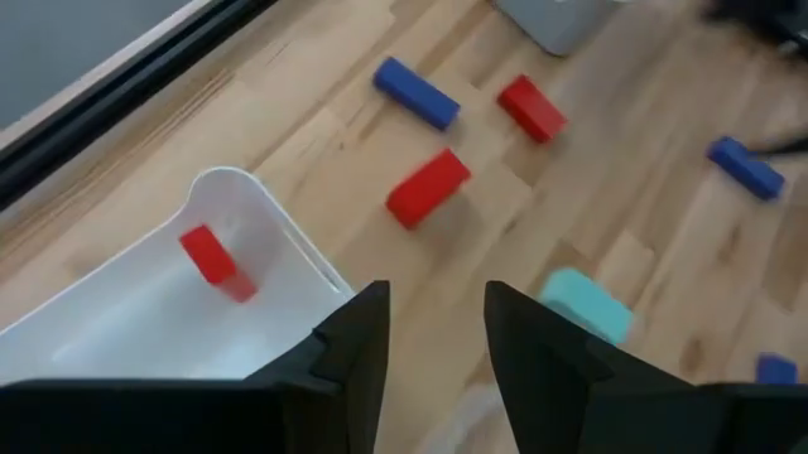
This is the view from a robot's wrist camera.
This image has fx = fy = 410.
sideways move to the red block at (525,105):
right 3.7 inches
remaining stroke from the jaw tips to the teal block at (576,298):
6.9 inches
jaw tips to the red block at (525,105) forward along the gripper's pointing direction:
11.1 inches
the teal block at (576,298) sideways distance from gripper:
right 4.6 inches
the red block at (525,105) vertical misalignment, end effector frame:
up 1.4 inches
the red bar at (222,275) offset from the fingertips along pointing direction:
4.9 inches
